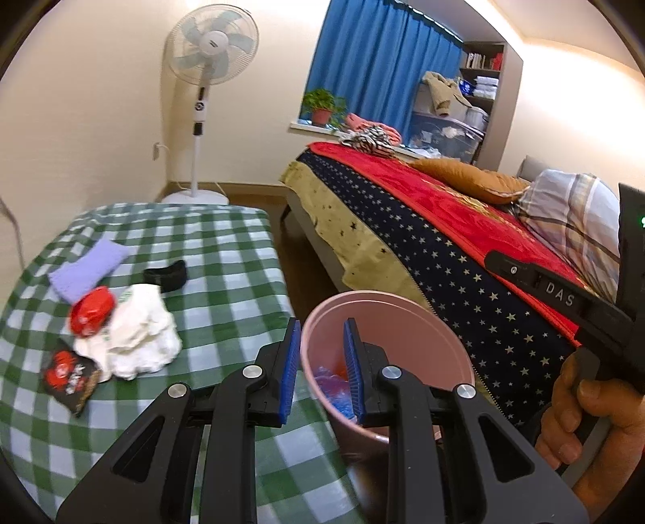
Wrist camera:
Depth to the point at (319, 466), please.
0.152 meters
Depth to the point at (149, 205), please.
0.437 meters
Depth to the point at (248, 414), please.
0.063 meters
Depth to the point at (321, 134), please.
1.480 meters
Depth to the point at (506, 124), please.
1.771 meters
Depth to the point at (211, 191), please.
1.335 meters
